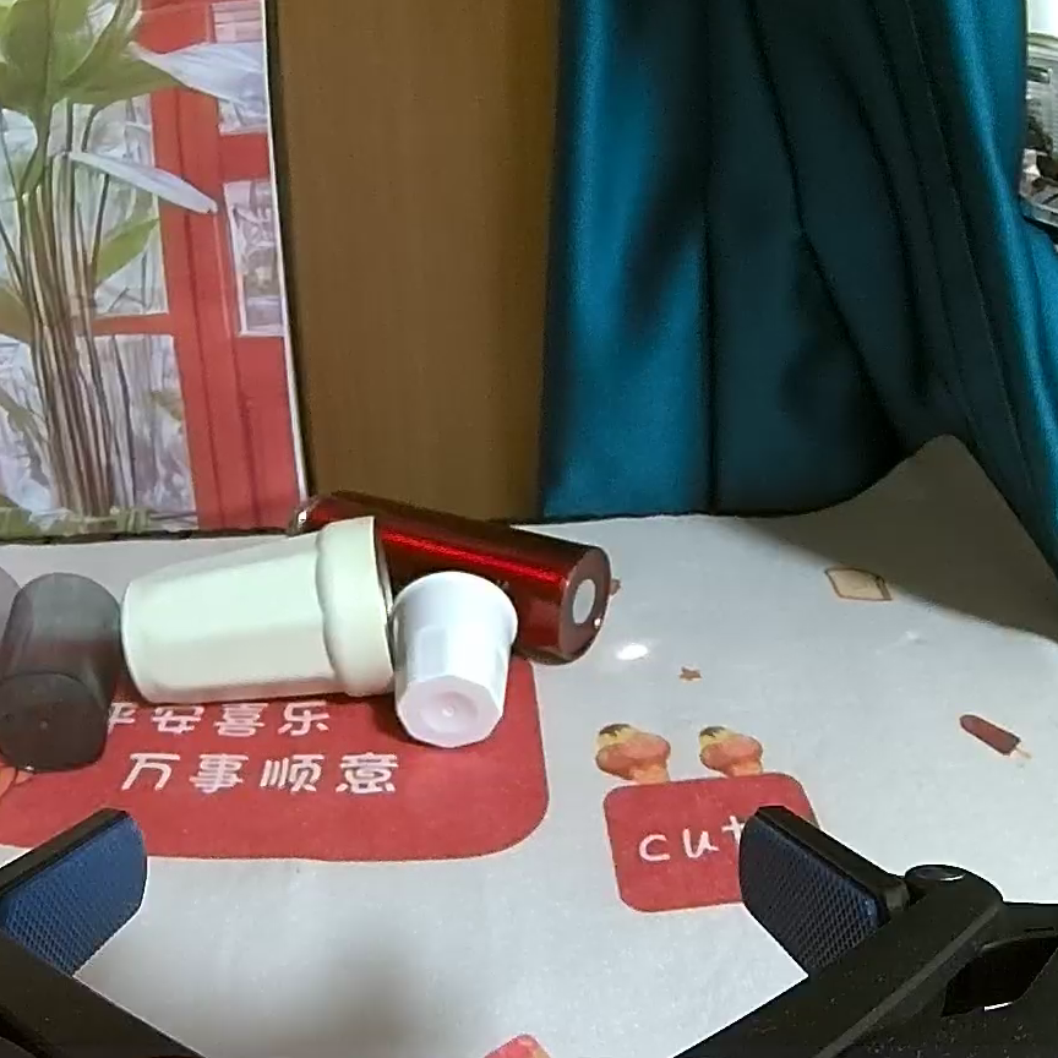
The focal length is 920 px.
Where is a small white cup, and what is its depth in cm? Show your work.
Pixel: (452, 659)
Endpoints: (454, 572), (454, 748)
Apparent size = 748 - 572 = 176 px
True size ≈ 8.7 cm
Depth = focal length * true size / apparent size = 920 * 8.7 / 176 = 45.5 cm
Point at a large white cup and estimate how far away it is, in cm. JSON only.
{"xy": [260, 628], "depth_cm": 43.5}
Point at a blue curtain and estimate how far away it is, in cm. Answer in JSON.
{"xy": [792, 173], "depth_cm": 47.6}
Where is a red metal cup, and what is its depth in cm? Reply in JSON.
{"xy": [486, 571], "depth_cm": 48.2}
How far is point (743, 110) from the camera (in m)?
0.468
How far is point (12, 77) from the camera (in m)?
0.647
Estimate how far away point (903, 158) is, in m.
0.410
